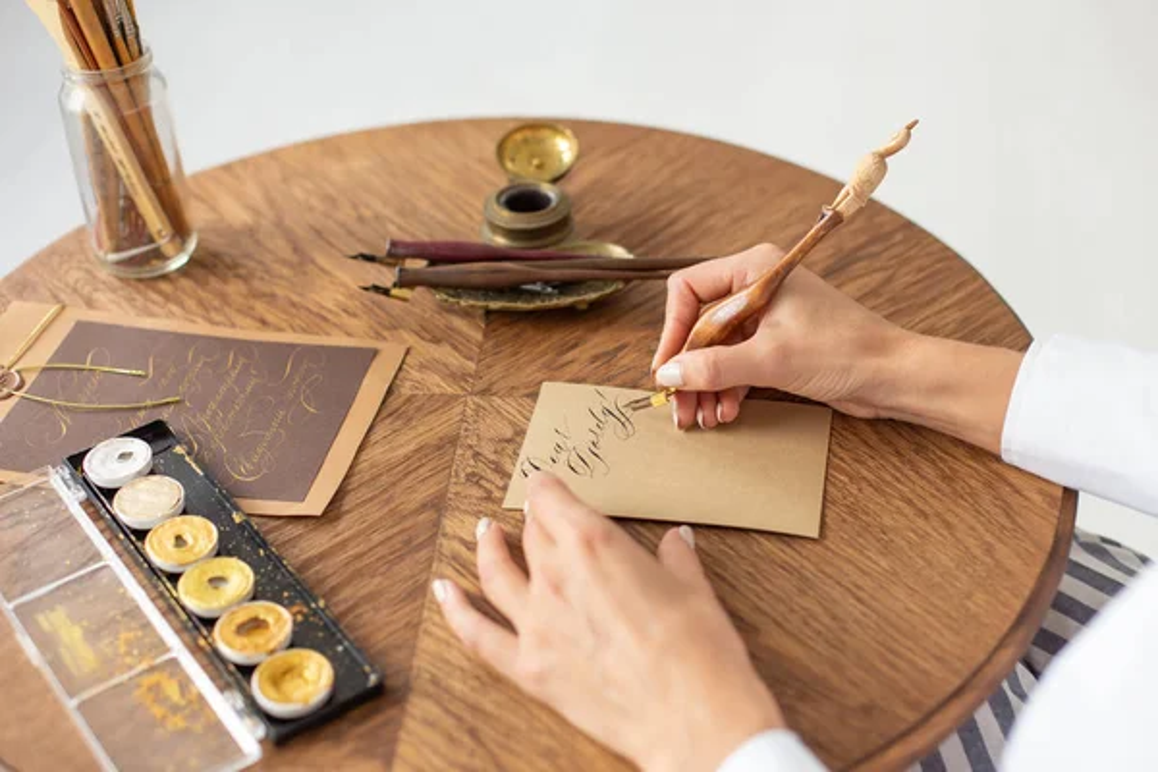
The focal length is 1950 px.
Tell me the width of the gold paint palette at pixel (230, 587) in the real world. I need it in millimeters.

55 millimeters

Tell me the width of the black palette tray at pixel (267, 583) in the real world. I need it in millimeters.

54 millimeters

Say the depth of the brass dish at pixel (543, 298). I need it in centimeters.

107.9 centimeters

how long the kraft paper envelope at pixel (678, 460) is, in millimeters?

152 millimeters

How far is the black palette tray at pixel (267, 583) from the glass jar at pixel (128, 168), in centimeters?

29.9 centimeters

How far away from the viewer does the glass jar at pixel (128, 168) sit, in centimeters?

109.2 centimeters

